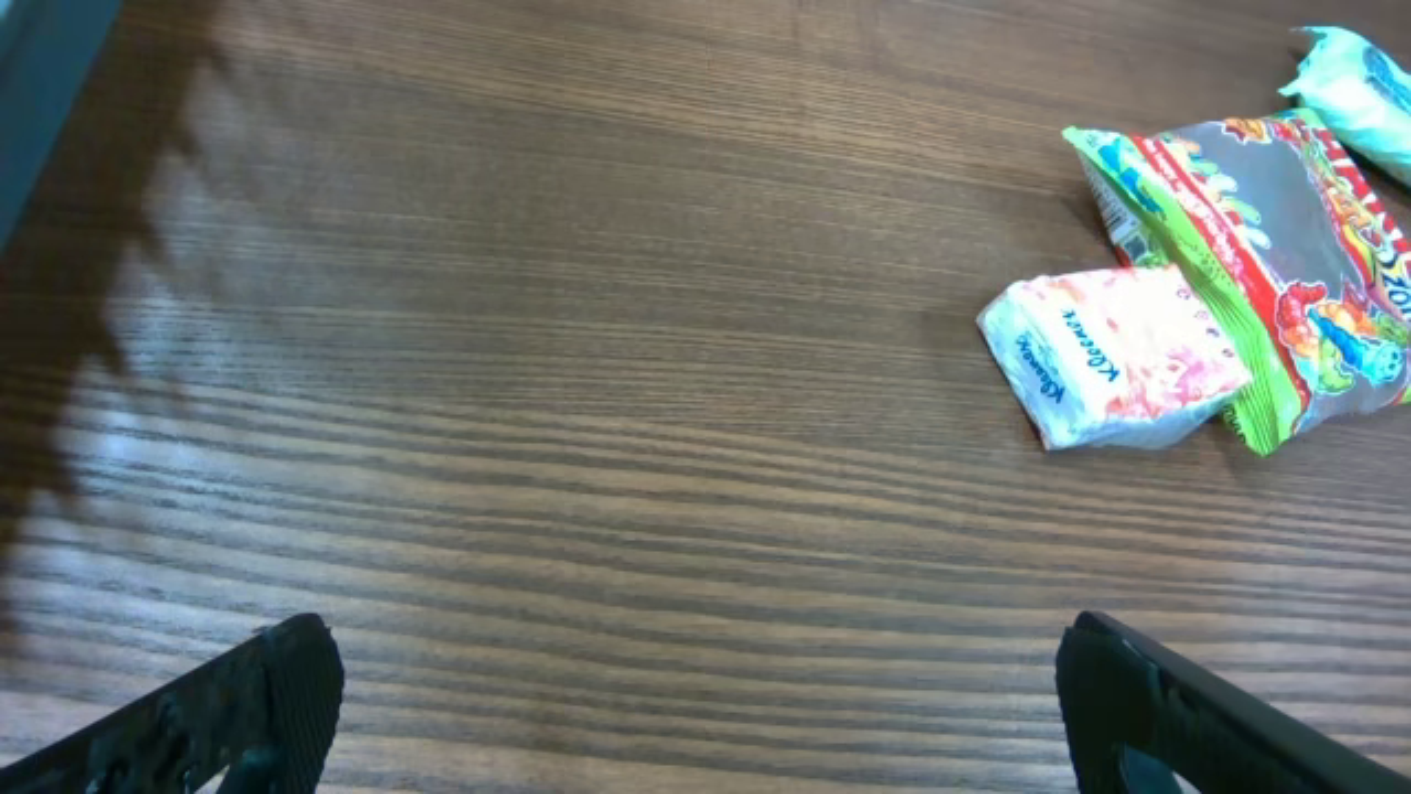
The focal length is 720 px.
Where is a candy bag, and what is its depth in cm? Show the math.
Pixel: (1237, 197)
Edge pixels: (1183, 129), (1371, 409)
Size in pixels = sqrt((1371 - 1183)^2 + (409 - 129)^2) = 337 px
Real size ≈ 12.2 cm
Distance from the camera = focal length * real size / size in pixels = 720 * 12.2 / 337 = 26.1 cm
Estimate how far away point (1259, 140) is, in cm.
27.7
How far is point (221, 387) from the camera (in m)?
0.20
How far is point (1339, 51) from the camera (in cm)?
33.9
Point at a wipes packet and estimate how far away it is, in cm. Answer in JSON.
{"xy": [1354, 84], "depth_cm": 32.9}
